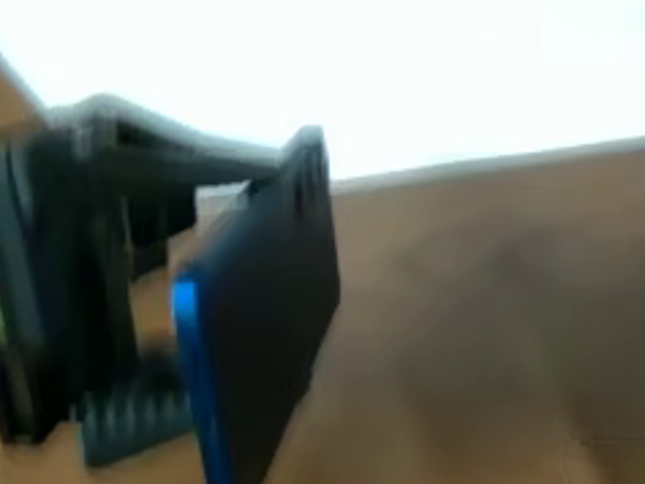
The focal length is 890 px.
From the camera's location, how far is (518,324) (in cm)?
48.0

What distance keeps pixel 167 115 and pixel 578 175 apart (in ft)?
1.39

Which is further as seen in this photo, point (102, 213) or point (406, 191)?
point (406, 191)

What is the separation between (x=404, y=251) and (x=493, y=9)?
0.17m

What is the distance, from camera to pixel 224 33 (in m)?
0.72

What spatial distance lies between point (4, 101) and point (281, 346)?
77.6cm

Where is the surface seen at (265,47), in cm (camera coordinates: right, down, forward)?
(-4.3, -15.0, 69.9)

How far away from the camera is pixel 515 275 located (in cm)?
51.9

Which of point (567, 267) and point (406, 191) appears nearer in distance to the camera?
point (567, 267)

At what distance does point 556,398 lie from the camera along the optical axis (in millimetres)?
420

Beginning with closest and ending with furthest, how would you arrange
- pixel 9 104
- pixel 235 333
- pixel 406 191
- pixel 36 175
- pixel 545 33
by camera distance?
pixel 235 333 → pixel 36 175 → pixel 545 33 → pixel 406 191 → pixel 9 104

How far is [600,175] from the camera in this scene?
551mm

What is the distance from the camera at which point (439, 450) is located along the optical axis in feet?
1.44

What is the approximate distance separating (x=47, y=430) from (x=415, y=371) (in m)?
0.25

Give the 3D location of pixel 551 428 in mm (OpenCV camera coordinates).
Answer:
(108, 88, 408)

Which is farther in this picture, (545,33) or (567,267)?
(545,33)

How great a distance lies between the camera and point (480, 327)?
0.50 meters

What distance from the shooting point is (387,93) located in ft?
2.15

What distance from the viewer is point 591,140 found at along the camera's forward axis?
0.57 m

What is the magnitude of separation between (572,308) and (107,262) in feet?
0.86

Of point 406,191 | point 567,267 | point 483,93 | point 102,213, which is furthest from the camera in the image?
point 406,191

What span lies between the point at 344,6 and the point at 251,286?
412 millimetres

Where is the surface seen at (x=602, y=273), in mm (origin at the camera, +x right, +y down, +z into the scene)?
(153, 17, 476)
